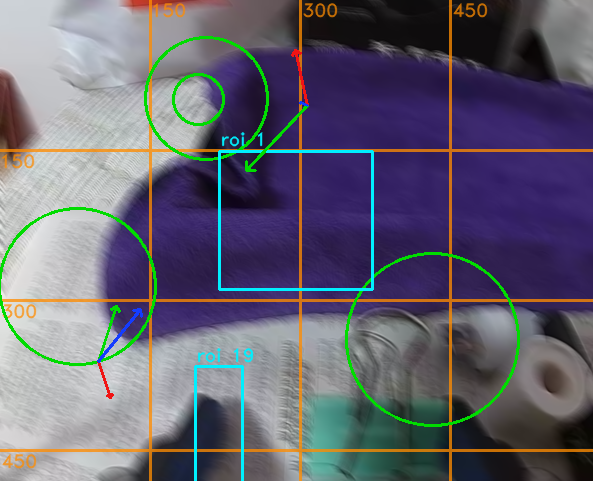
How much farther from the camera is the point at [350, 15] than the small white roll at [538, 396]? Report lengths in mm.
~248 mm
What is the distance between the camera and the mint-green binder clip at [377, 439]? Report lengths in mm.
~98 mm
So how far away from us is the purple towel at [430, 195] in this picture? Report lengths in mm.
~192 mm
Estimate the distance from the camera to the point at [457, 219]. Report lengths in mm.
~179 mm
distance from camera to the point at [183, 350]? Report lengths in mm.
~135 mm
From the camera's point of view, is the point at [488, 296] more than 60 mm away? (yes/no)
yes
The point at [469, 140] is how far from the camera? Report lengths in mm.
~243 mm
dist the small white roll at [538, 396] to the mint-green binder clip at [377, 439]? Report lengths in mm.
~50 mm
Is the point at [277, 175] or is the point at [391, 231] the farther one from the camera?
the point at [277, 175]
